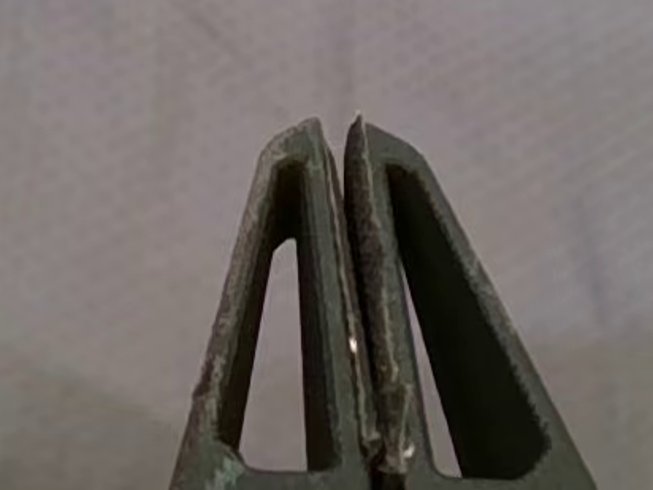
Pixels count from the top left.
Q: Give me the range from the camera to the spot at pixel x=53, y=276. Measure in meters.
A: About 0.290 m from the camera.
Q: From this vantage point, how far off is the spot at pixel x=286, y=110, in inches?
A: About 11.9 in from the camera.
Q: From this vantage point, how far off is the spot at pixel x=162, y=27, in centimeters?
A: 31.1 cm or so.
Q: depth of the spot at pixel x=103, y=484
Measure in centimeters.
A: Depth: 28.6 cm.
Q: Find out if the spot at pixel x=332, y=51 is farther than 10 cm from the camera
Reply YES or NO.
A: YES
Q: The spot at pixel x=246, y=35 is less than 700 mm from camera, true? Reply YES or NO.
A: YES
